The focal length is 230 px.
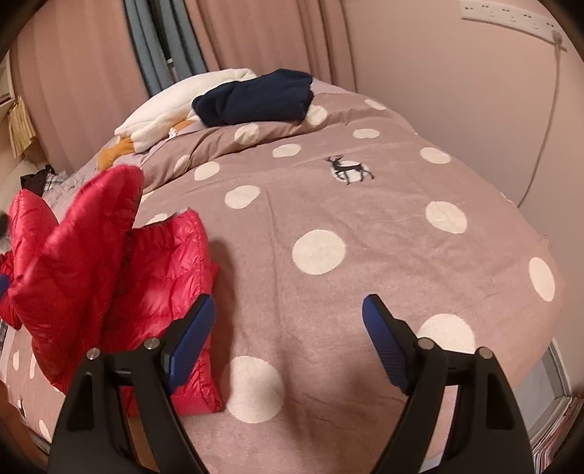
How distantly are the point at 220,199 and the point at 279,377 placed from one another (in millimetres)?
324

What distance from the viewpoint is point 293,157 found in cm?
46.5

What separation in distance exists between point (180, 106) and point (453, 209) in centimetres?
78.8

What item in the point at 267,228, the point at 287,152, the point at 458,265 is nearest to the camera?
the point at 458,265

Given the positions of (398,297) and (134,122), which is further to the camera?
(134,122)

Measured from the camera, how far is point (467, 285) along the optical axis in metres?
0.197

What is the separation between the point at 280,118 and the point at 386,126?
0.274 meters

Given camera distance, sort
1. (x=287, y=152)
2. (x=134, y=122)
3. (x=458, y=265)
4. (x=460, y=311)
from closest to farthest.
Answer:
1. (x=460, y=311)
2. (x=458, y=265)
3. (x=287, y=152)
4. (x=134, y=122)

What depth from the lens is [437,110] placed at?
0.718 meters

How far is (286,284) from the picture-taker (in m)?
0.257

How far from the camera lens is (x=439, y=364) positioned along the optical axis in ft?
0.184

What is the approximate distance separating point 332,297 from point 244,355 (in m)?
0.110

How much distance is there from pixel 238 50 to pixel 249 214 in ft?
3.859

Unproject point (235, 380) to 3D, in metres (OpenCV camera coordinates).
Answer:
(-0.055, 0.140, 0.186)

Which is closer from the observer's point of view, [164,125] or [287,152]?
[287,152]

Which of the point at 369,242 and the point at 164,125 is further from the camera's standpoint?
the point at 164,125

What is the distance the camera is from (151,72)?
0.847 metres

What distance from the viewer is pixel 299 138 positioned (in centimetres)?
53.4

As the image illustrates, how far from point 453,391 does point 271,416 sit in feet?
0.553

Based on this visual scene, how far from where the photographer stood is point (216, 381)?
0.611 feet

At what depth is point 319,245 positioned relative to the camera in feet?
0.938

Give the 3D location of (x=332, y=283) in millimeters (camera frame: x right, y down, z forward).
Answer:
(45, 51, 245)

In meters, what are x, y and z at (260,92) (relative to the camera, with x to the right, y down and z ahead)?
(-0.082, -0.379, 0.509)
